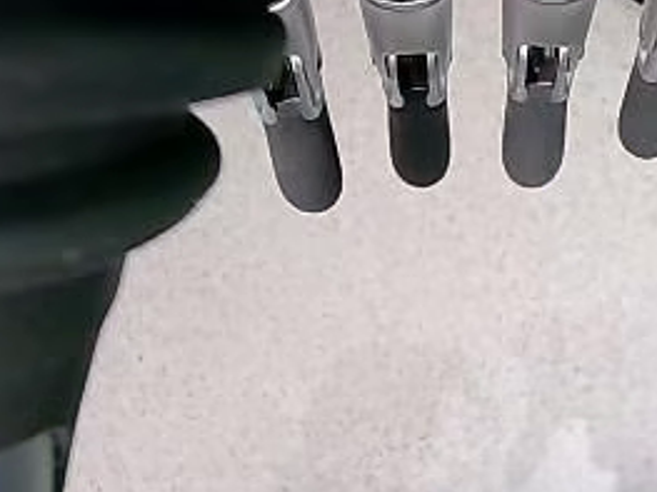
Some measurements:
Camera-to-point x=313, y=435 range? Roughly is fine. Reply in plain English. Roughly 576 mm.
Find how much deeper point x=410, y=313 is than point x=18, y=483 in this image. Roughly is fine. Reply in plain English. Close to 509 mm.
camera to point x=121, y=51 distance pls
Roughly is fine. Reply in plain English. 54 mm from the camera.
